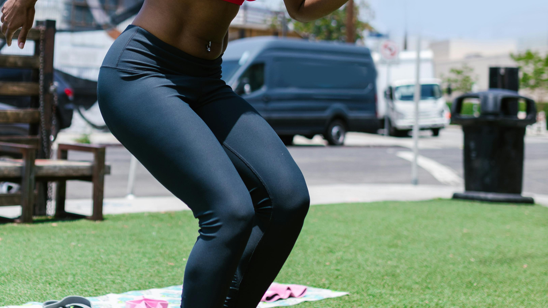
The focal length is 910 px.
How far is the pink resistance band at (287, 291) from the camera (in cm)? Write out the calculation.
Opposite edges: (265, 292), (307, 288)
Physical size ≈ 22.0 cm
Apparent size = sqrt((307 - 265)^2 + (292 - 288)^2) = 42 px
Depth = focal length * physical size / apparent size = 910 * 22.0 / 42 = 476.7 cm
